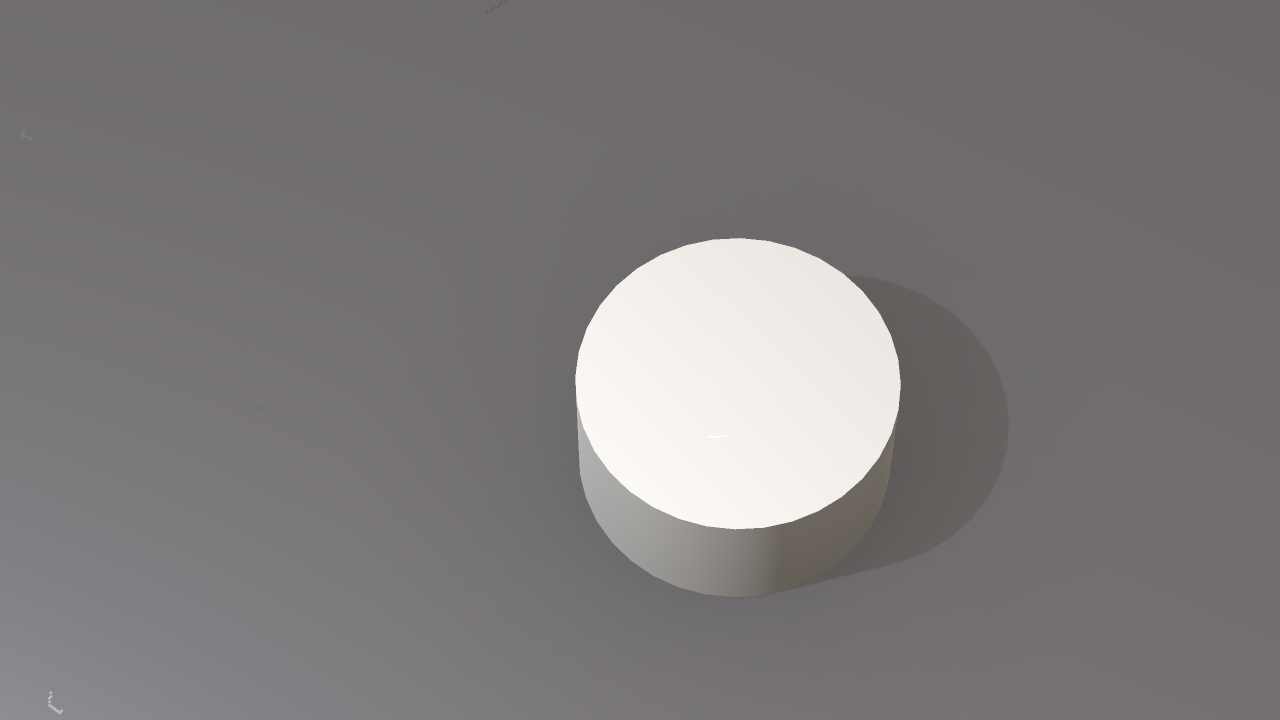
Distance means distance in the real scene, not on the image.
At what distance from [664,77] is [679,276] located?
6.2cm

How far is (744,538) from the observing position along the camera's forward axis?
56.2 centimetres

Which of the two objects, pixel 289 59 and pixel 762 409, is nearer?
pixel 762 409

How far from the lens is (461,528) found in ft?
1.933

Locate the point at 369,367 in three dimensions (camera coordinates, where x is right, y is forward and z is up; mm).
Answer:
(-46, 603, -1)

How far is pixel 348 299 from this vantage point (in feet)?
1.997

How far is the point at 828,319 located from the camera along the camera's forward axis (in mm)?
575

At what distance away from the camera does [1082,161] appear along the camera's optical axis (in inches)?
24.43

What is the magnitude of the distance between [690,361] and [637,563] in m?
0.037

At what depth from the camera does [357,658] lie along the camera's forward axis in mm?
579

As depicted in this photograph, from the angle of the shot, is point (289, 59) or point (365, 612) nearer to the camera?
point (365, 612)

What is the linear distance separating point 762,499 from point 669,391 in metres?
0.024

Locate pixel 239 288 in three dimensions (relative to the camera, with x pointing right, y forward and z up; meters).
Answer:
(-0.069, 0.610, 0.012)

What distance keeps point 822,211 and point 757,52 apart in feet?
0.112

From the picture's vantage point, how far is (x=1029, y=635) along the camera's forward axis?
0.580 meters

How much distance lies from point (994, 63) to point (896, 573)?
0.331ft

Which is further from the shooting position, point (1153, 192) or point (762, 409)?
point (1153, 192)

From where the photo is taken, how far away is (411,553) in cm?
58.7

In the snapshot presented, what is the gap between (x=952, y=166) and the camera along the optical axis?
620 millimetres

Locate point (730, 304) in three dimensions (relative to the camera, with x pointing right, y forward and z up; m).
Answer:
(0.015, 0.577, 0.009)
